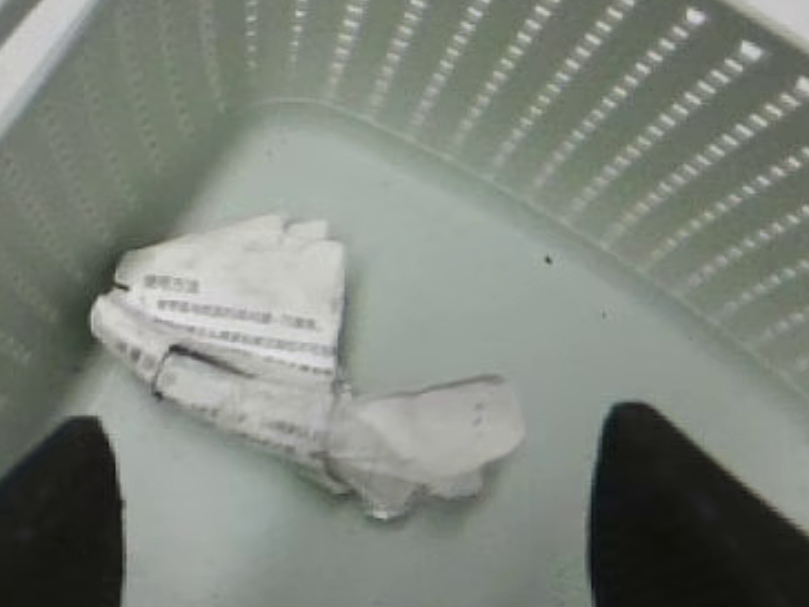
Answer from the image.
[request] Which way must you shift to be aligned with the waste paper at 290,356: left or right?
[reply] left
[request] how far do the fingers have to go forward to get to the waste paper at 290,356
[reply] 0.089 m
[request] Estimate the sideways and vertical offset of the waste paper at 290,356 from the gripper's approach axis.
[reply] left 0.013 m, down 0.033 m
